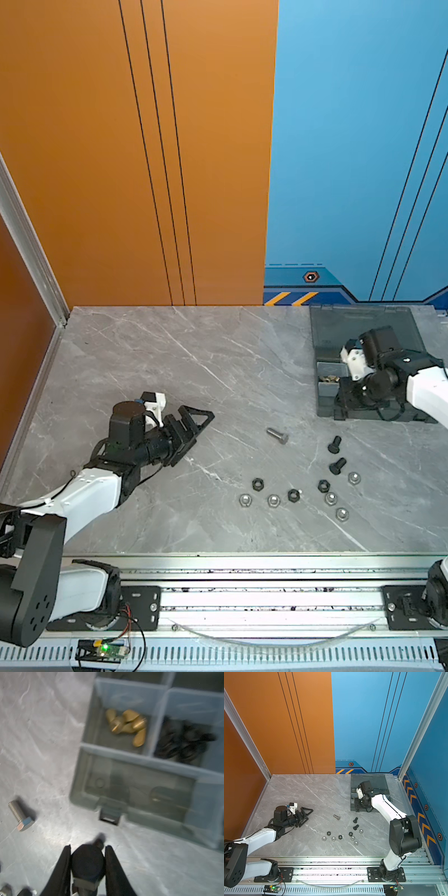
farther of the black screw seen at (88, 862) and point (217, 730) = point (217, 730)
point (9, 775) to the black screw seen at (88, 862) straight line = 220 mm
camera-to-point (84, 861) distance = 74 mm
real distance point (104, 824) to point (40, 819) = 112 mm
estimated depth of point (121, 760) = 185 mm
